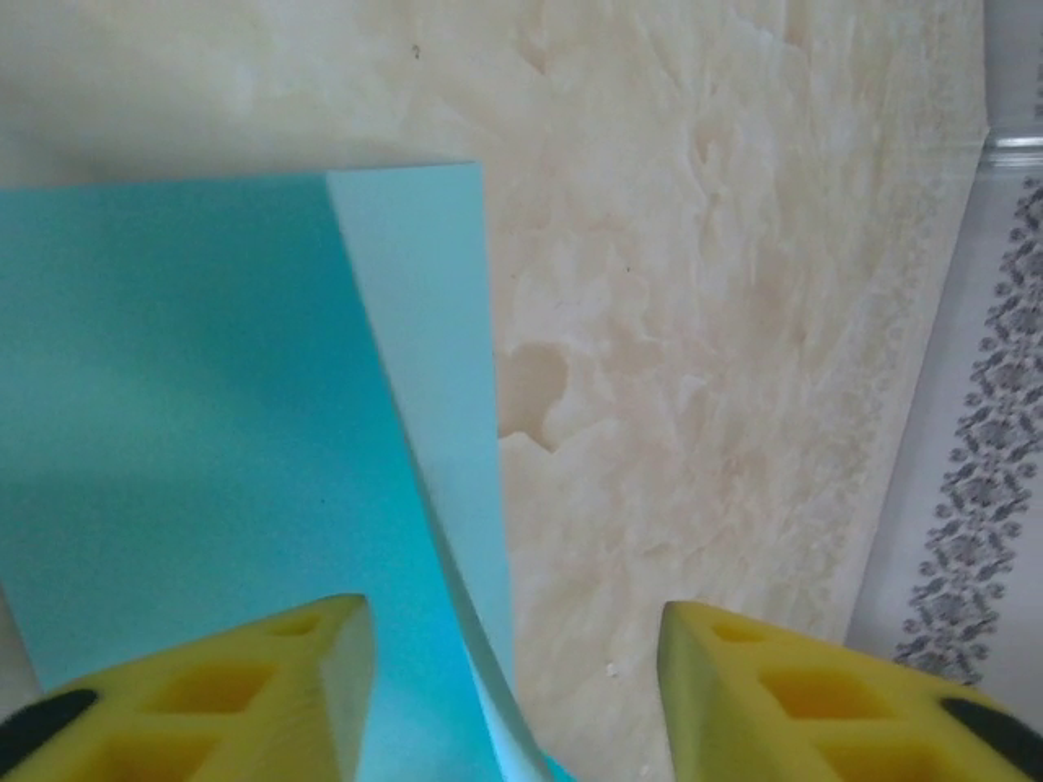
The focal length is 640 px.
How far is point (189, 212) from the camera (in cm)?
9.3
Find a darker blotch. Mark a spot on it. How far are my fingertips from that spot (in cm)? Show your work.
Where the fingertips would meet: at (516, 630), depth ≈ 9.4 cm
Darker blotch: at (530, 393), depth ≈ 16.6 cm
Forward = object depth − fingertip depth = 16.6 − 9.4 = 7.2 cm
Right of the fingertips ≈ 0.4 cm
Down from the fingertips ≈ -3.5 cm
Straight-line distance = √(forward² + right² + down²) = √(7.2² + 0.4² + (-3.5)²) = 8.0 cm
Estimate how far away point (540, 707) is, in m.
0.201
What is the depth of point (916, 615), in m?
0.630
